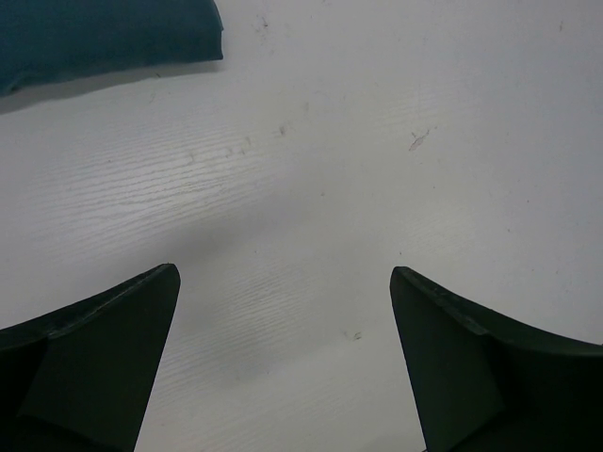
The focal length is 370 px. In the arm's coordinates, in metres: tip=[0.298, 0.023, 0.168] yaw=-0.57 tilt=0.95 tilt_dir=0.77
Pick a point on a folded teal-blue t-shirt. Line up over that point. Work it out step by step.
Folded teal-blue t-shirt: at (95, 39)
Going straight down, the gripper lands at: (233, 257)
Error right in the image ≈ -0.092 m
Error up in the image ≈ 0.136 m
Image right, in the arm's axes = (cos(yaw), sin(yaw)) = (cos(-0.57), sin(-0.57)) = (0.842, -0.540)
Image up, in the arm's axes = (-sin(yaw), cos(yaw)) = (0.540, 0.842)
Move = error right × image right + error up × image up = -0.092 × (0.842, -0.540) + 0.136 × (0.540, 0.842) = (-0.004, 0.164) m
New position = tip + move = (0.298, 0.023) + (-0.004, 0.164) = (0.294, 0.187) m
Length of the move = √((-0.004)² + 0.164²) = 0.164 m
Lined up before the move (within 0.02 m)? 0.164 ≥ 0.02, so no
